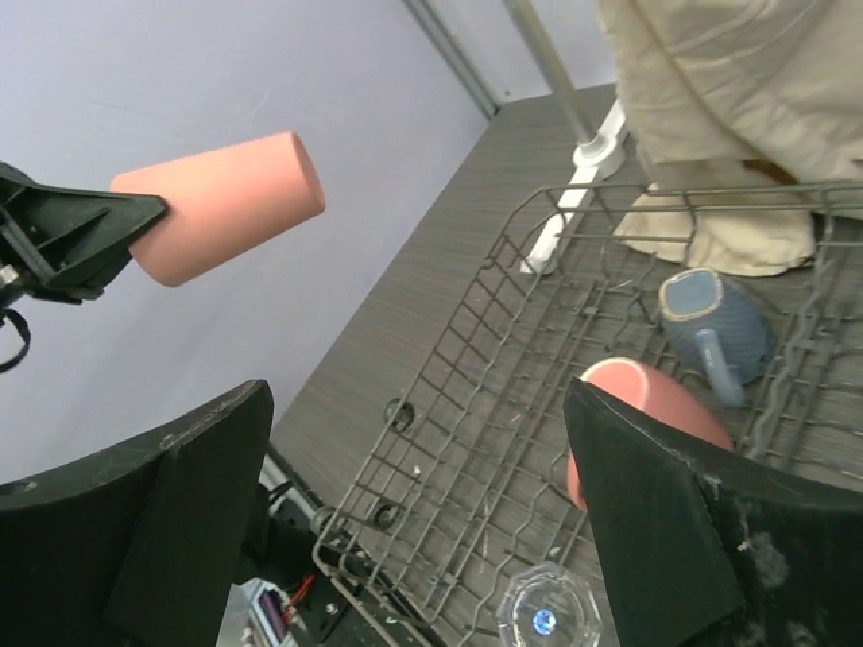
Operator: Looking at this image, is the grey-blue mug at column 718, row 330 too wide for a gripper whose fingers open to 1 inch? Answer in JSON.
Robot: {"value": true}
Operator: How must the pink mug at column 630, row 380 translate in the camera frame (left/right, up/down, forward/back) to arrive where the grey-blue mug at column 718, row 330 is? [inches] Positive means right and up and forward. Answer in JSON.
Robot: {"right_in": 2.7, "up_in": 1.3, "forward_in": 0.9}
